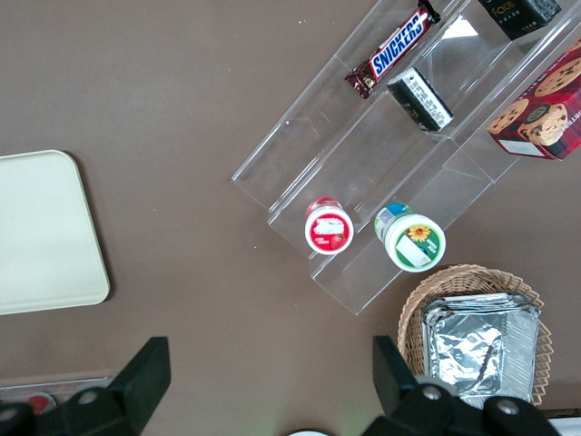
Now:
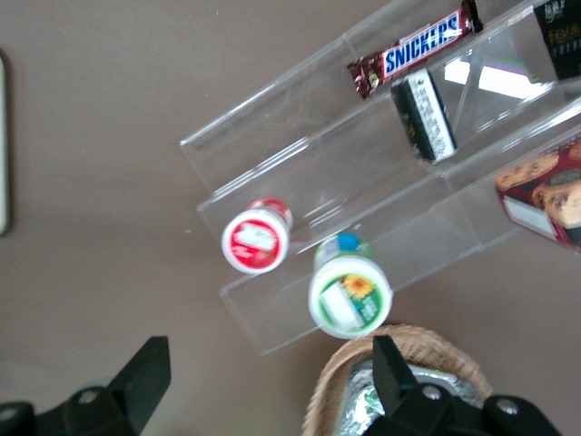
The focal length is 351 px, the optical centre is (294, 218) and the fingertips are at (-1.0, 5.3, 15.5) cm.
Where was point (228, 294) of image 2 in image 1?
[318, 276]
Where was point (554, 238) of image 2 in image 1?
[542, 155]
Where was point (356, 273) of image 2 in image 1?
[414, 225]
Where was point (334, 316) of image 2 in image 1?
[411, 258]
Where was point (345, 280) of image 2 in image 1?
[408, 232]
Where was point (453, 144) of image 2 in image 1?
[449, 114]
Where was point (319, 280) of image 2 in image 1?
[391, 238]
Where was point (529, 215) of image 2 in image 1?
[521, 145]
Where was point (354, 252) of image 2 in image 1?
[405, 212]
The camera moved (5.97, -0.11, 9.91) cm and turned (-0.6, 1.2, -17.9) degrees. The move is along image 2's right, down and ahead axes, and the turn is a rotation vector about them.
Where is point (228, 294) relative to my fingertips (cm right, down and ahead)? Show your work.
Same point in image 1: (318, 276)
Lens distortion: small
With the camera's turn undone = (318, 276) rotated by (0.6, -1.2, 17.9) degrees = (292, 276)
Parallax in x = 292 − 228 = 64 px
Pixels from centre = 292 − 294 = -2 px
Depth = (focal length × move right − pixels from centre × move ahead) ÷ parallax = (351 × 5.97 − (-2) × 9.91) ÷ 64 = (2095.47 − (-19.82)) ÷ 64 = 2115.29 ÷ 64 = 33.1 cm
Right of the camera = (x − centre x) × depth ÷ focal length = (228 − 294) × 33.1 ÷ 351 = -6.2 cm
Down from the camera = (y − centre y) × depth ÷ focal length = (294 − 218) × 33.1 ÷ 351 = 7.2 cm
Offset = (right, down, depth) − fingertips = (-6.2, 7.2, 33.1) − (-1.0, 5.3, 15.5) = (-5.2, 1.9, 17.6) cm
Would closing now pinch that exact spot? no
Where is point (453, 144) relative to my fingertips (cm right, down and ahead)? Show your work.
Same point in image 1: (449, 114)
Lens distortion: small
With the camera's turn undone = (449, 114) rotated by (0.6, -1.2, 17.9) degrees = (465, 162)
Parallax in y = 162 − 144 = 18 px
Pixels from centre = 162 − 218 = -56 px
Depth = (focal length × move down − pixels from centre × move ahead) ÷ parallax = (351 × (-0.11) − (-56) × 9.91) ÷ 18 = (-38.61 − (-554.96)) ÷ 18 = 516.35 ÷ 18 = 28.7 cm
Right of the camera = (x − centre x) × depth ÷ focal length = (453 − 294) × 28.7 ÷ 351 = 13.0 cm
Down from the camera = (y − centre y) × depth ÷ focal length = (144 − 218) × 28.7 ÷ 351 = -6.1 cm
Offset = (right, down, depth) − fingertips = (13.0, -6.1, 28.7) − (-1.0, 5.3, 15.5) = (14.0, -11.4, 13.2) cm
Would closing now pinch that exact spot? no
